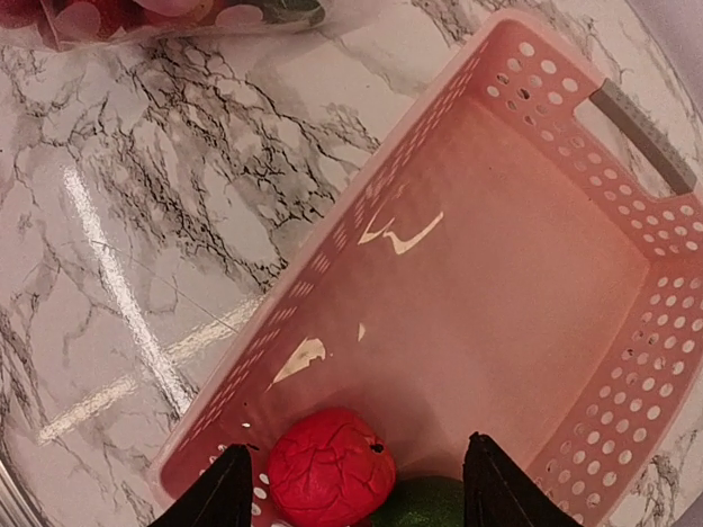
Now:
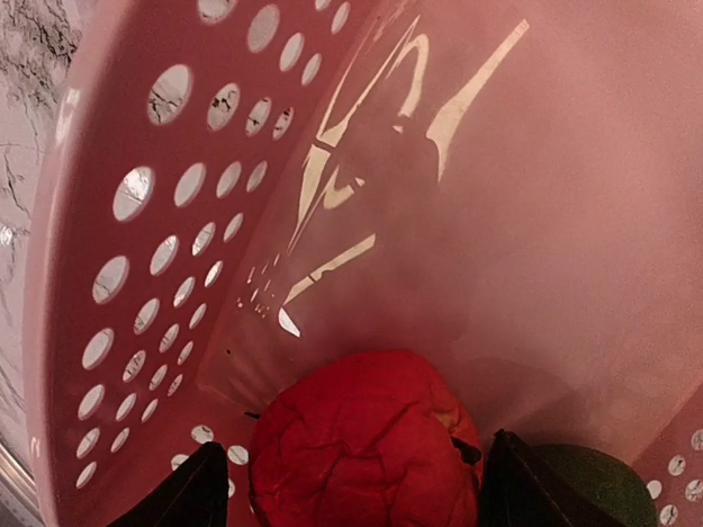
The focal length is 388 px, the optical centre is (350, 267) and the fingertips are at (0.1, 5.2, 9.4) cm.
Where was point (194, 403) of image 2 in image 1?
[217, 434]
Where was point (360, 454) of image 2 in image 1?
[324, 449]
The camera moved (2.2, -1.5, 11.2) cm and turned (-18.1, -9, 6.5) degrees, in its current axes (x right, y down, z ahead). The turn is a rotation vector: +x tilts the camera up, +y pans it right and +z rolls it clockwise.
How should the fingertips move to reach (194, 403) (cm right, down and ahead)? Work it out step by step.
Same point in image 1: (217, 434)
Lens distortion: large, but it mostly cancels out here
With the camera's turn undone = (217, 434) rotated by (18.1, 9, -6.5) degrees = (301, 308)
Shift in x = 301 − 194 = 107 px
Pixels from centre = 301 − 350 = -49 px
Depth = (focal length × move right − pixels from centre × move ahead) / shift = (388 × 2.2 − (-49) × 11.2) / 107 = (853.6 − (-548.8)) / 107 = 1402.4 / 107 = 13.1 cm
Right of the camera ≈ -5.9 cm
Down from the camera ≈ 5.1 cm
Offset = (right, down, depth) − fingertips = (-5.9, 5.1, 13.1) − (0.1, 5.2, 9.4) = (-6.0, -0.1, 3.7) cm
Between the fingers? no
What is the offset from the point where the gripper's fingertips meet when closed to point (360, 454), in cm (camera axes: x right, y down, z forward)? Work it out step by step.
Same point in image 1: (324, 449)
Lens distortion: too large to triangulate
Depth ≈ 7.8 cm
Right of the camera ≈ 0.2 cm
Down from the camera ≈ 4.1 cm
Offset = (right, down, depth) − fingertips = (0.2, 4.1, 7.8) − (0.1, 5.2, 9.4) = (0.1, -1.1, -1.6) cm
Between the fingers? maybe
